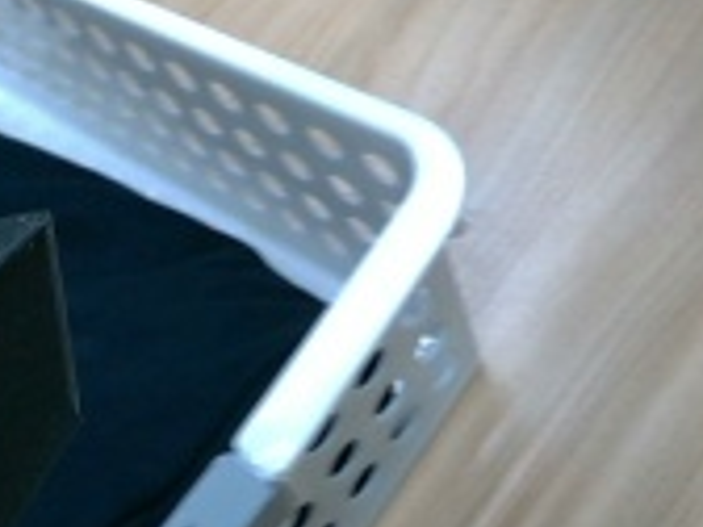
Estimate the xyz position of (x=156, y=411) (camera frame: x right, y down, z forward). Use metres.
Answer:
(-0.037, 0.029, 0.182)

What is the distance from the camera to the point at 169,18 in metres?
0.201

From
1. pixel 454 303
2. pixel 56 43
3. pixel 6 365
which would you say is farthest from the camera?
pixel 56 43

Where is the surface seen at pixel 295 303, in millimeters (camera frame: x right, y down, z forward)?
(-12, 9, 204)

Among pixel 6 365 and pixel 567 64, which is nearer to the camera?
pixel 6 365

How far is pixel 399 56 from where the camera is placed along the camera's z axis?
29.2 cm

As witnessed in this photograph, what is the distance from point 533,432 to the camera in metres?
0.216

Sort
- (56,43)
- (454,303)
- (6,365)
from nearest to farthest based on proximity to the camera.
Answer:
(6,365) < (454,303) < (56,43)

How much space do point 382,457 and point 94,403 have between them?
0.202 feet

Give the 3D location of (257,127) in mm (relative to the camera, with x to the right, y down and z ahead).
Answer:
(-20, -30, 203)

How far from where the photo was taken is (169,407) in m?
0.182

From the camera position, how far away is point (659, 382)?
212mm

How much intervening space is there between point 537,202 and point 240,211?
83mm

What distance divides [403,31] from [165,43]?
115 mm

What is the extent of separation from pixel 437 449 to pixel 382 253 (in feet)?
0.280

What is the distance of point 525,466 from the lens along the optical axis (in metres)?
0.212

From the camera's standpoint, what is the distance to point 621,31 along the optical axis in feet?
0.884

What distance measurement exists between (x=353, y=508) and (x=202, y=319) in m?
0.052

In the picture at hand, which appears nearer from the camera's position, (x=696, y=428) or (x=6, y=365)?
(x=6, y=365)

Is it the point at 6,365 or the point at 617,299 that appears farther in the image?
the point at 617,299

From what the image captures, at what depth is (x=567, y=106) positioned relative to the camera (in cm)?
26.1

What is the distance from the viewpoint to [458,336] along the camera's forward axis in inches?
8.16

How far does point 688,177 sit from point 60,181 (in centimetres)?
16.8
